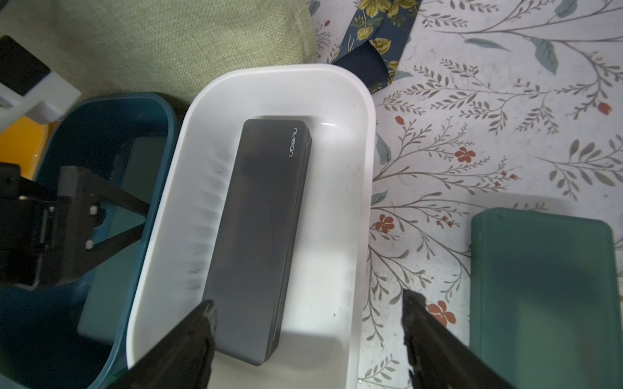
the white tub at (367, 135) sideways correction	3.9 centimeters right.
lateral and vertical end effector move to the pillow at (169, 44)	11.0 centimeters left, 10.7 centimeters up.
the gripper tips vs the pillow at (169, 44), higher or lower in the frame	Lower.
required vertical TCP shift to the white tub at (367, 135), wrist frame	5.3 centimeters up.
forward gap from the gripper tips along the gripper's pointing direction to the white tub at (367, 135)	8.6 centimeters.
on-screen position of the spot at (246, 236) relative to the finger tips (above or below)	Above.
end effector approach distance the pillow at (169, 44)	13.5 centimeters.
